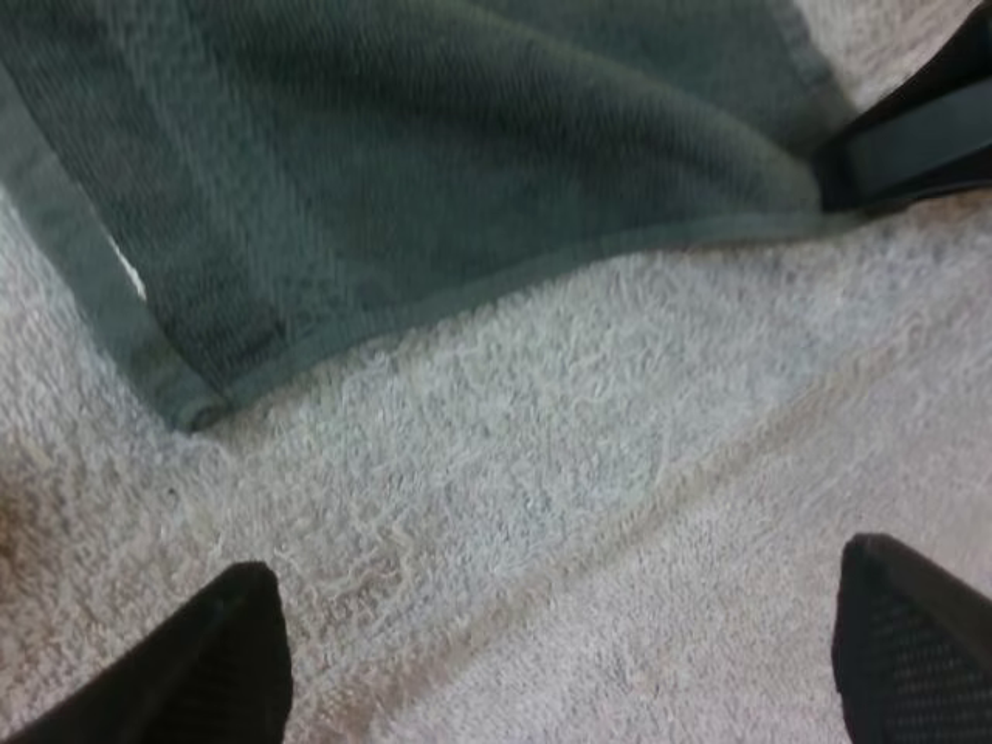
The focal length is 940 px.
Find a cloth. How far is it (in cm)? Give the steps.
Position in the image: (264, 185)
Endpoints: (24, 213), (819, 213)
Apparent span = 819 - 24 = 795 px
Actual span ≈ 22.9 cm
Depth = focal length × actual span / apparent span = 940 × 22.9 / 795 = 27.1 cm
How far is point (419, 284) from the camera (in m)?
0.26
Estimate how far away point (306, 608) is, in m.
0.24
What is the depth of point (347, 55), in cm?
26.7
